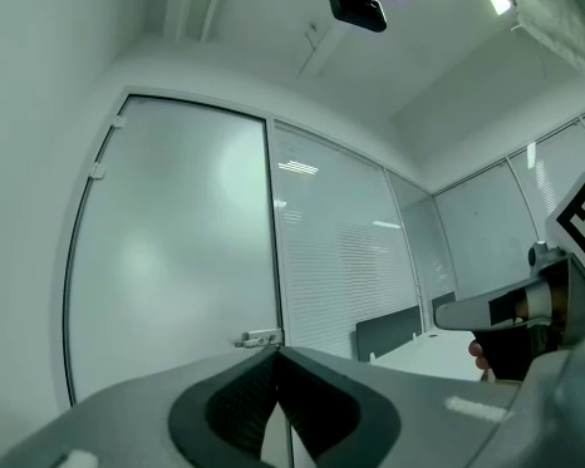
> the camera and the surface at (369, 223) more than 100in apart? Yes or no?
No
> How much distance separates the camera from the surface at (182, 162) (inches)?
30.8in or so.
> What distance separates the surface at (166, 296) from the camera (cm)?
It's about 56.6cm away.
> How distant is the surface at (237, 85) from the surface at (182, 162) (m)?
The distance is about 0.855m.
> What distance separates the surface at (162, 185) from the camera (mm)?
I'd estimate 697mm.
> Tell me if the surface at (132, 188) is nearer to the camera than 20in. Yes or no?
No
